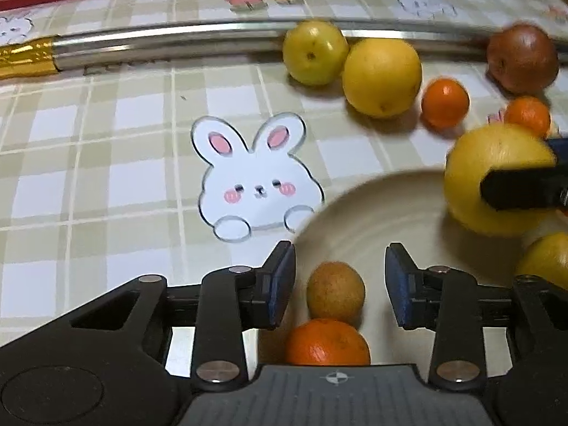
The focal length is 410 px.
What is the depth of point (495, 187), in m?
0.161
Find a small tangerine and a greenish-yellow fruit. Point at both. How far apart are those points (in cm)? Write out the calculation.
Small tangerine: at (446, 103), depth ≈ 27.3 cm
Greenish-yellow fruit: at (315, 53), depth ≈ 27.2 cm
Gap in the image plane ≈ 9.6 cm
Depth gap = 27.3 − 27.2 = 0.1 cm
Straight-line distance = √(gap in the image plane² + depth gap²) = √(9.6² + 0.1²) = 9.6 cm
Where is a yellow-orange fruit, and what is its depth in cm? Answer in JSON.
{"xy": [559, 263], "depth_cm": 17.5}
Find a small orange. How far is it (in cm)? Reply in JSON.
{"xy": [327, 342], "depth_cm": 14.1}
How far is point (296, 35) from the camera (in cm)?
27.2
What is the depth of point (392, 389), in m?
0.057
